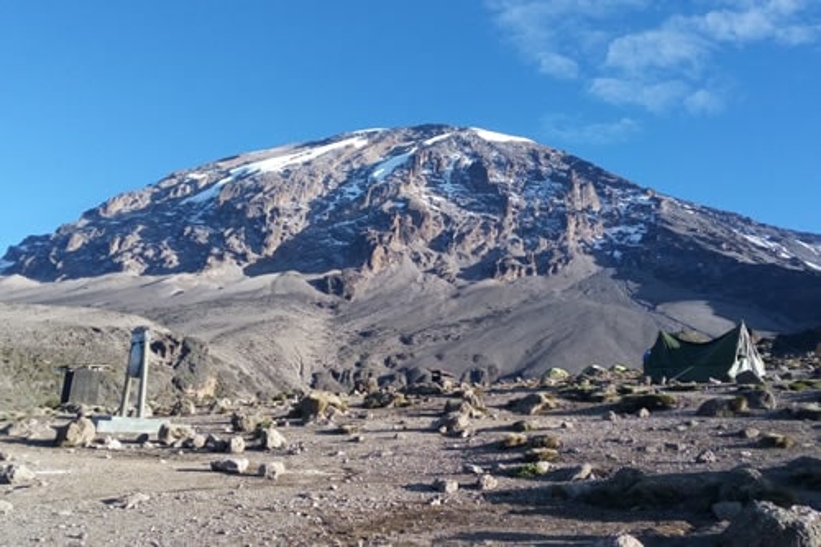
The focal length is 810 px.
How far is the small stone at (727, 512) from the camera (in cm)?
828.1
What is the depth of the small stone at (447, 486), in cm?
1036.7
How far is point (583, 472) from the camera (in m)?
10.859
